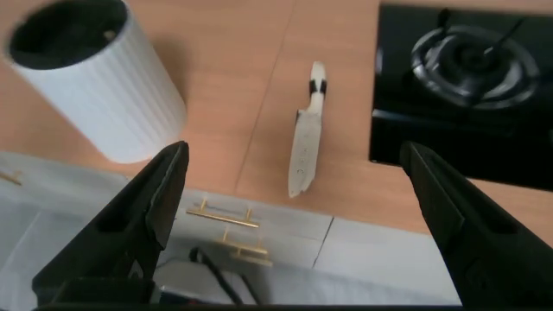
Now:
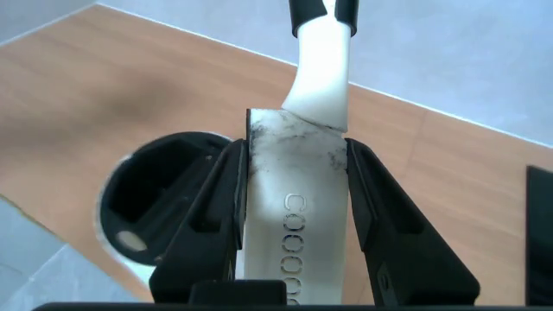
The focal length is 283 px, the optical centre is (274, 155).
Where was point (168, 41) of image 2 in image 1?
out of view
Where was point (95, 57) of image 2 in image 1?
out of view
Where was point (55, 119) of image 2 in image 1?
out of view
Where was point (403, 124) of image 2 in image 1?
out of view
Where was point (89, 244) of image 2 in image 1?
[24, 139]
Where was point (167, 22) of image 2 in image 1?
out of view
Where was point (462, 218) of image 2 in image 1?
[339, 39]
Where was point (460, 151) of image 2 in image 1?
out of view
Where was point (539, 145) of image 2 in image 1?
out of view
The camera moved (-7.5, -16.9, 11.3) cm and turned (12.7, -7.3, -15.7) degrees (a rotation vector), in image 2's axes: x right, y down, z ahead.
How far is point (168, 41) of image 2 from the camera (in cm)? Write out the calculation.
Same point in image 1: out of view, so can't triangulate
Depth ~ 84.3 cm
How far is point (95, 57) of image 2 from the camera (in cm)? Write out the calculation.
Same point in image 1: out of view, so can't triangulate
Depth ~ 85.4 cm
